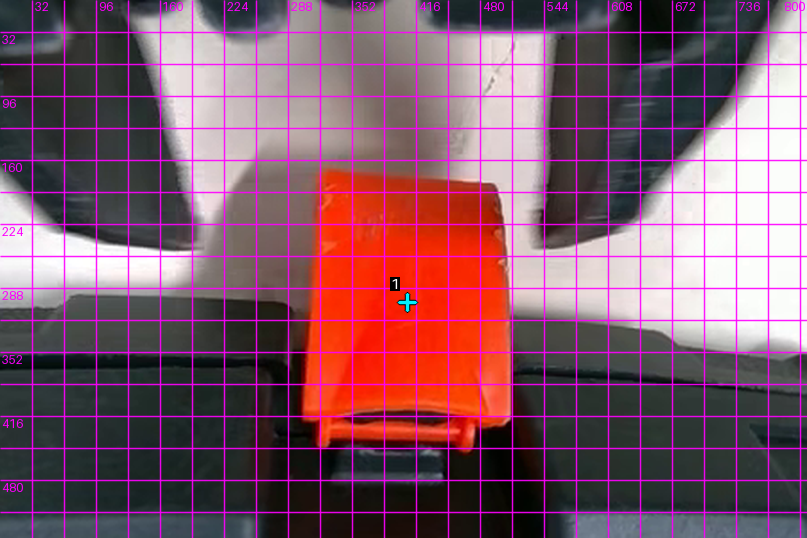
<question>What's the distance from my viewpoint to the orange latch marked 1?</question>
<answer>89 mm.</answer>
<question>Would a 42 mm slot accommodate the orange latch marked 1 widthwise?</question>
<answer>Yep.</answer>
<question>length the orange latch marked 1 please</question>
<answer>38 mm.</answer>
